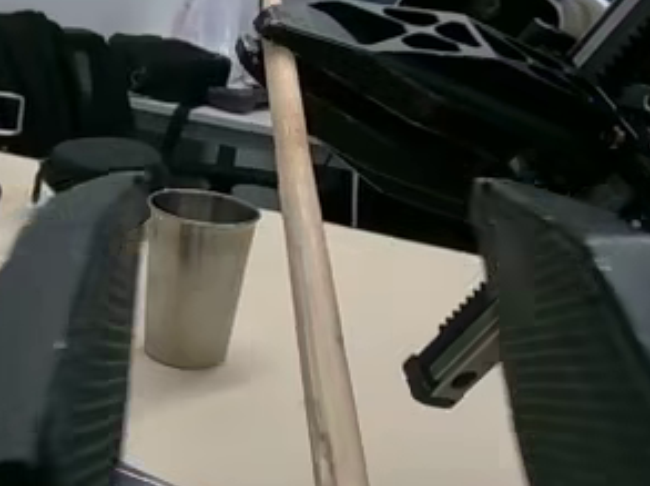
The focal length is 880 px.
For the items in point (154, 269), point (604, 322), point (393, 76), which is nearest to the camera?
point (604, 322)

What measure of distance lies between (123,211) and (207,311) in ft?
1.29

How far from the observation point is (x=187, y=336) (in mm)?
479

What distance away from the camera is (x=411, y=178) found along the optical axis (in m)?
0.18

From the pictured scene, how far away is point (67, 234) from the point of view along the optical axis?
80 mm

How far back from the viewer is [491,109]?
17.6 centimetres

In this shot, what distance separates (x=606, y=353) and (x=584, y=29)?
0.16m

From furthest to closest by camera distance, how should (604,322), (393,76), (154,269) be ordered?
(154,269) > (393,76) > (604,322)

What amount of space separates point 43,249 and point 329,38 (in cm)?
9.6

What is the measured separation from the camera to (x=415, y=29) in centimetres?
17.6

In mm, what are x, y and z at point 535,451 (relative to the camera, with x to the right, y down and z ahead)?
(20, 20, 89)

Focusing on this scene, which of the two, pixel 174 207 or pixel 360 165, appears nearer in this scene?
pixel 360 165

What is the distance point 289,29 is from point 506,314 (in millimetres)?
81

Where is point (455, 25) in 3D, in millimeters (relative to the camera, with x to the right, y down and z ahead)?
(27, -46, 184)

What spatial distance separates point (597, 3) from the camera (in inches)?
8.56

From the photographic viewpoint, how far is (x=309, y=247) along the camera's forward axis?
0.12 meters

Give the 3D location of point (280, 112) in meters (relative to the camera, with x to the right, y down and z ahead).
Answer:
(-0.007, -0.021, 0.139)

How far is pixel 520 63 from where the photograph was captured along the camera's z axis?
0.18 m

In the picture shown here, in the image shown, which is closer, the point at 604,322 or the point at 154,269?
the point at 604,322

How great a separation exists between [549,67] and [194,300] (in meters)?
0.31

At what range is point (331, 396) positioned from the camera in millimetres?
101

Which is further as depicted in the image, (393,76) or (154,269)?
(154,269)

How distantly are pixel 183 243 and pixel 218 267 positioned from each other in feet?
0.08
